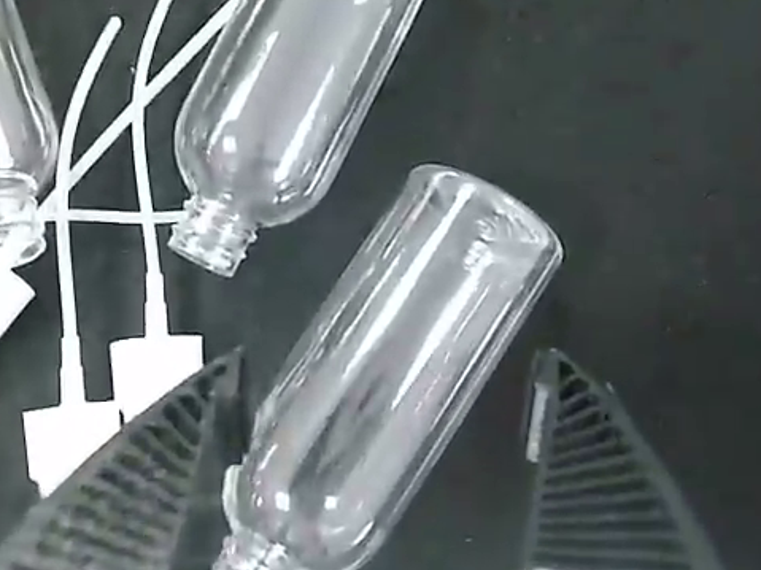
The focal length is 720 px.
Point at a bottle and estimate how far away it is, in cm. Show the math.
Location: (288, 81)
Endpoints: (223, 34), (368, 107)
Size in the image = sqrt((368 - 223)^2 + (107 - 34)^2) = 162 px
Physical size ≈ 4.1 cm
Distance from the camera = focal length * physical size / size in the image = 720 * 4.1 / 162 = 18.2 cm
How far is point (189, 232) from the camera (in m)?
0.176
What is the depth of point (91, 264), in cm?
19.7
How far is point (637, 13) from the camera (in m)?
0.204
